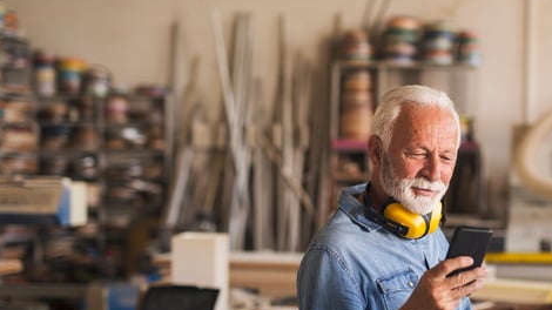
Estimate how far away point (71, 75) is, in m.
7.02
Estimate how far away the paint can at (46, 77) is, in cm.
698.4
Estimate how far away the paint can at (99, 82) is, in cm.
702.7
